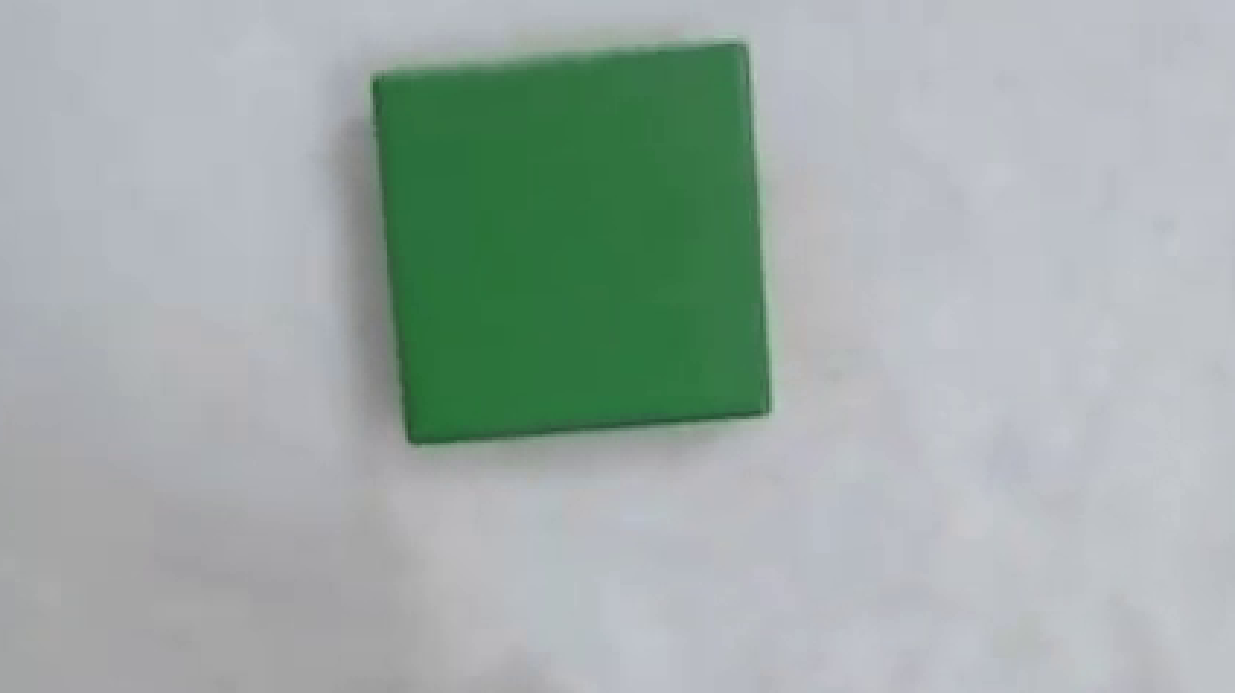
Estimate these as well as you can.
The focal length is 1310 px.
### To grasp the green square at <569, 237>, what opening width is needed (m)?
roughly 0.035 meters

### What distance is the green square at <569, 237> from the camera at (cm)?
roughly 12.2 centimeters

